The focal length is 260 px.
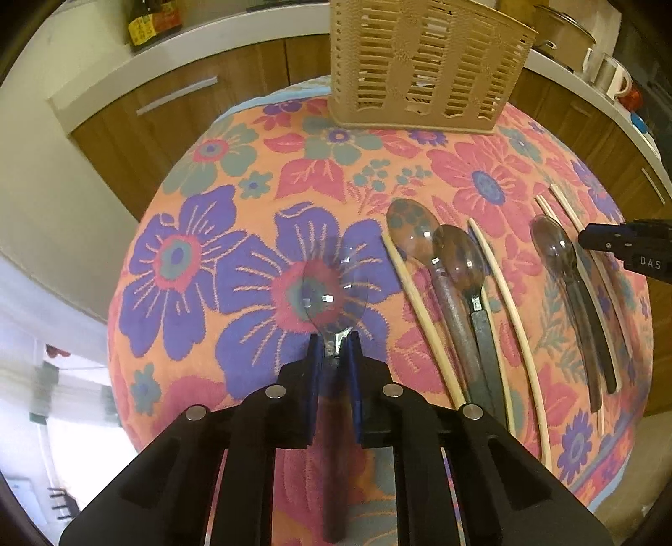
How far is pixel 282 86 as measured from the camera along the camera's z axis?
1.039 feet

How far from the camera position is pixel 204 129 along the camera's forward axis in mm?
341

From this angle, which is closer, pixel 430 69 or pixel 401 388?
pixel 401 388

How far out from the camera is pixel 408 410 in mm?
69

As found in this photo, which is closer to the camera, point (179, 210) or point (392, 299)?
point (392, 299)

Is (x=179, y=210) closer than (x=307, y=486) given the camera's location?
No

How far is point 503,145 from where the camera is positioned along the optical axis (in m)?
0.213

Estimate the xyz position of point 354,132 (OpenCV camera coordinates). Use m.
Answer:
(0.017, -0.129, 0.204)

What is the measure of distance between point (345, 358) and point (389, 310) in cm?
3.6

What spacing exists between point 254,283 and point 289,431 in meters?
0.095

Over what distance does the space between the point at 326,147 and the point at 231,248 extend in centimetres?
11.4

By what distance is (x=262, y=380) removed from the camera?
122 mm

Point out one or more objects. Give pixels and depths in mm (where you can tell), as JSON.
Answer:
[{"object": "clear plastic spoon", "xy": [331, 289]}, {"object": "floral cloth", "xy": [201, 234], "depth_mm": 158}]

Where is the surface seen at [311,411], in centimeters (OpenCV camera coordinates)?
(-0.8, 4.3, 7.6)

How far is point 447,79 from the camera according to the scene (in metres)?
0.159

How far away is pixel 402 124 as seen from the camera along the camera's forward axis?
206 mm

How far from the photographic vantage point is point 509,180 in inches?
7.40

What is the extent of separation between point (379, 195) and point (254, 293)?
10.6cm
